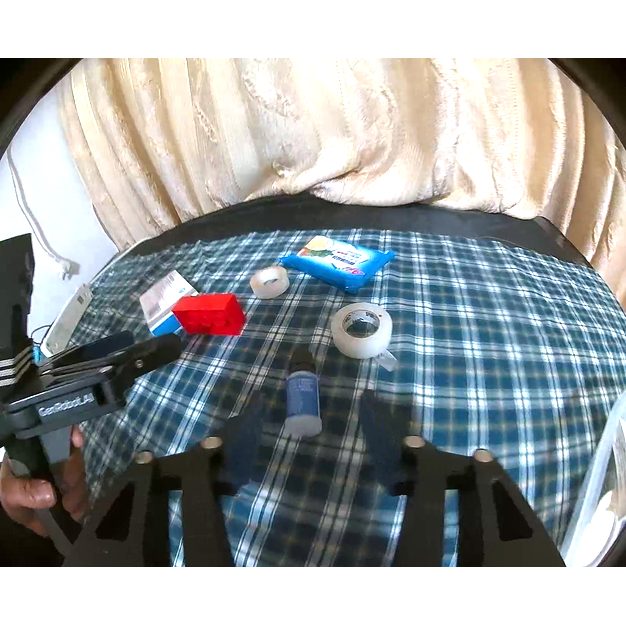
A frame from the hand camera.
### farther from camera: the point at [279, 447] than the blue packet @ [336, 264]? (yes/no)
No

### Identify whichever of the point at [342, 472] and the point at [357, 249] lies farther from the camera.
The point at [357, 249]

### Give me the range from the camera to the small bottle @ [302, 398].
12.9 cm

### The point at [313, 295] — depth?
21.6 cm

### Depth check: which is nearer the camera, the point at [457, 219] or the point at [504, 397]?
The point at [504, 397]

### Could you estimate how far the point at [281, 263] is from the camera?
26.2 cm

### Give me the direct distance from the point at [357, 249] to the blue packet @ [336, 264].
3.0 cm

